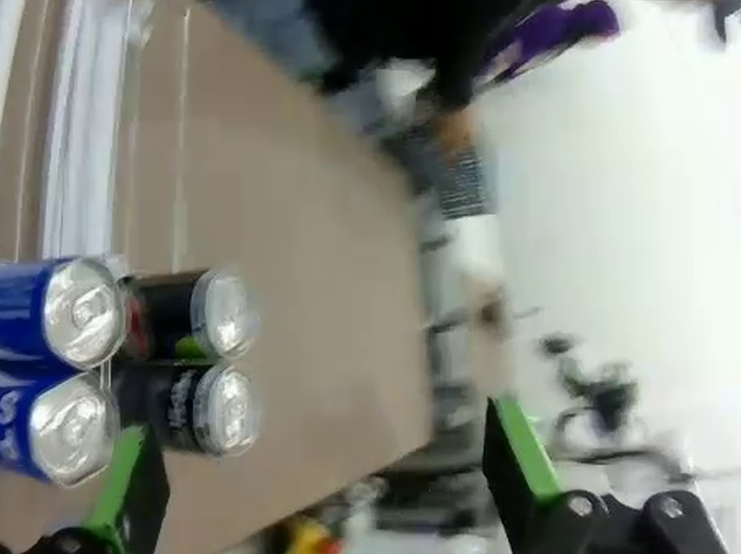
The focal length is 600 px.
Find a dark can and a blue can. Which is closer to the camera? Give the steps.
Dark can: at (200, 408), depth ≈ 32.4 cm
Blue can: at (50, 429), depth ≈ 22.9 cm
Depths: 22.9 < 32.4
Answer: blue can
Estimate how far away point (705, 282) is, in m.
3.713
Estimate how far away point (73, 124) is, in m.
0.440
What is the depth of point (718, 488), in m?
3.421
